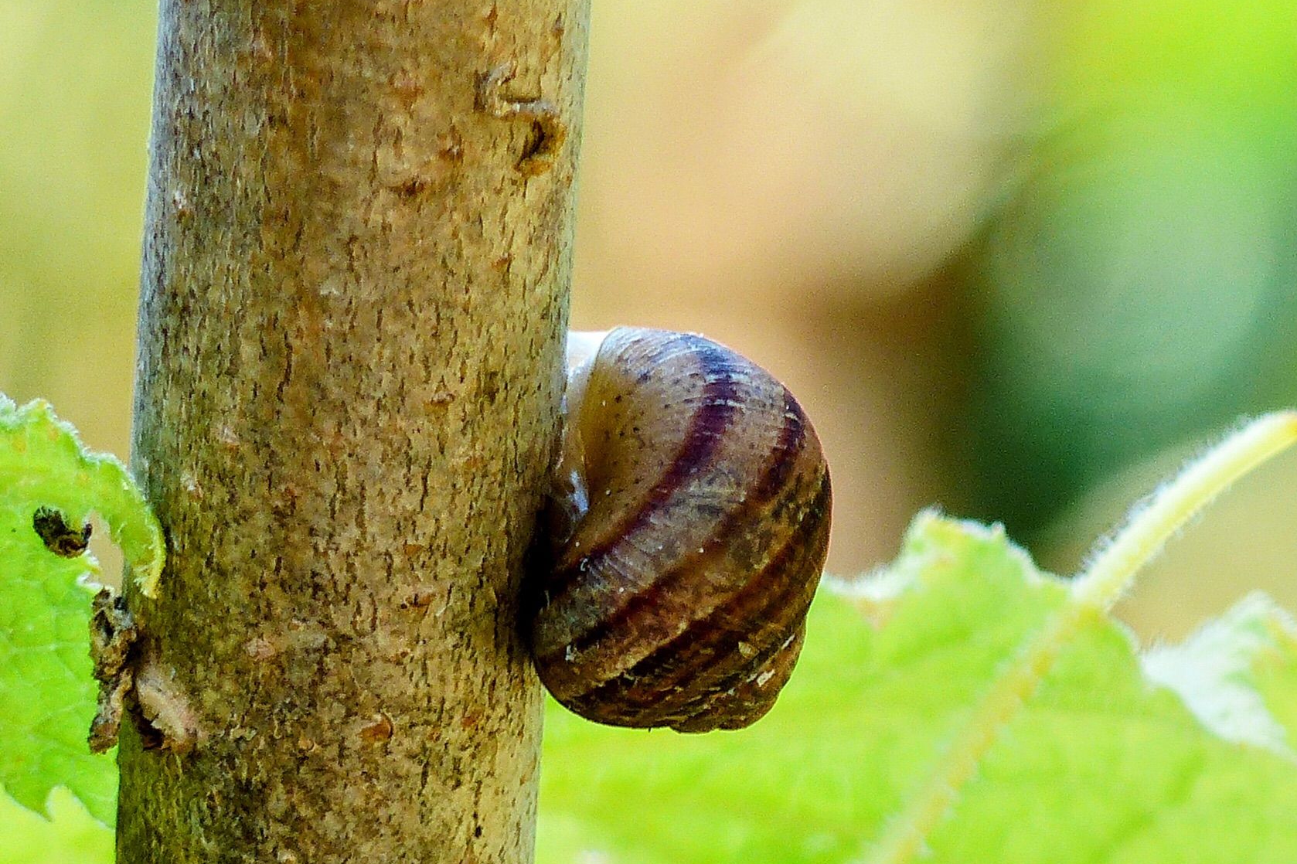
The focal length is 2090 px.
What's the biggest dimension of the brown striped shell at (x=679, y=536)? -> 0.028m end to end.
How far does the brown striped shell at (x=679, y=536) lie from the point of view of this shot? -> Roughly 0.147m from the viewpoint.
